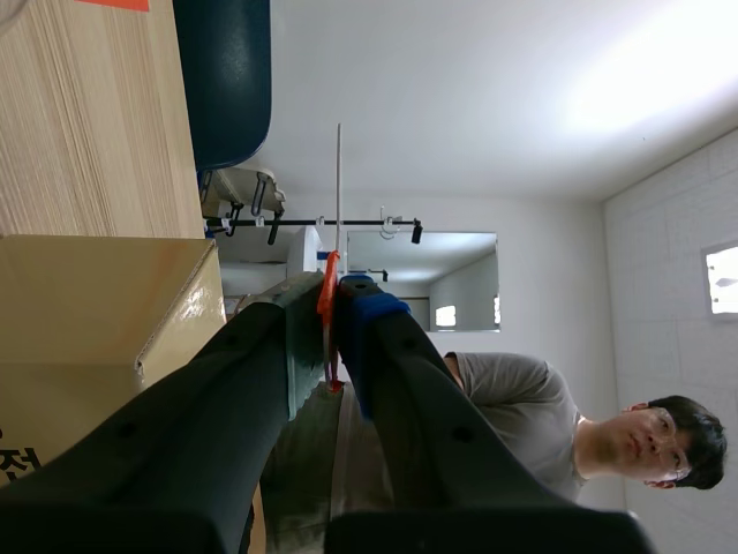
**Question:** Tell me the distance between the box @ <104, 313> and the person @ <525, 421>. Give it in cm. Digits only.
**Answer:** 85.8

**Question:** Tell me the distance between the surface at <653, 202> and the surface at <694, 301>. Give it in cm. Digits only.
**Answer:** 55.3

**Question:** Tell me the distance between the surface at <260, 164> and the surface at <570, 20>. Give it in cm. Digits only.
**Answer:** 146.4

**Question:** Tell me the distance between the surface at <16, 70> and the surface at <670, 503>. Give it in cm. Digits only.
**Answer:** 277.4

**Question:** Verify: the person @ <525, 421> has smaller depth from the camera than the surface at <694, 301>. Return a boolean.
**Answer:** true

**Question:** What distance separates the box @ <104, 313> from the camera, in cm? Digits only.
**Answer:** 16.9

